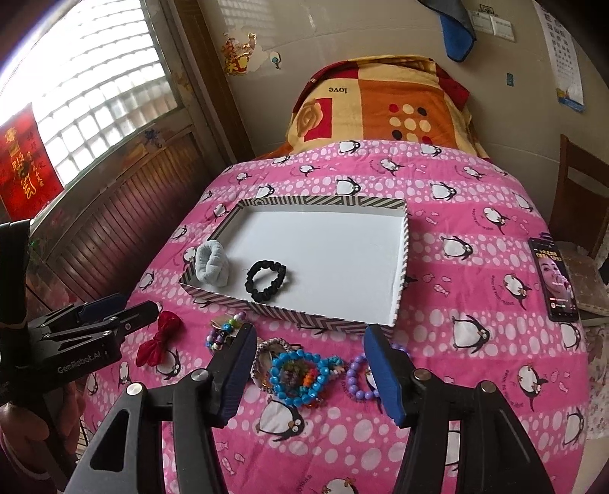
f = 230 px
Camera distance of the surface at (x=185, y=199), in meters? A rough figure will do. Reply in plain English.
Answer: The estimated depth of the surface at (x=185, y=199) from the camera is 0.70 m.
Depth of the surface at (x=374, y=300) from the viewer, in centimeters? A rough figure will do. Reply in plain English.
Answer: The distance between the lens and the surface at (x=374, y=300) is 29 cm.
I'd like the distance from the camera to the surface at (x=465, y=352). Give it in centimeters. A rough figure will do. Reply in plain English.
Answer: Seen from the camera, the surface at (x=465, y=352) lies at a depth of 21 cm.
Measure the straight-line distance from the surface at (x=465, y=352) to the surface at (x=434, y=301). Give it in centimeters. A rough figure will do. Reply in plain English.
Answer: The surface at (x=434, y=301) lies at a distance from the surface at (x=465, y=352) of about 8 cm.
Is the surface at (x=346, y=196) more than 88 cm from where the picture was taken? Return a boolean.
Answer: false
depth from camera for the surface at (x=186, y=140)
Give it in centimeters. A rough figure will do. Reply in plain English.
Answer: In camera coordinates, the surface at (x=186, y=140) has a depth of 63 cm.
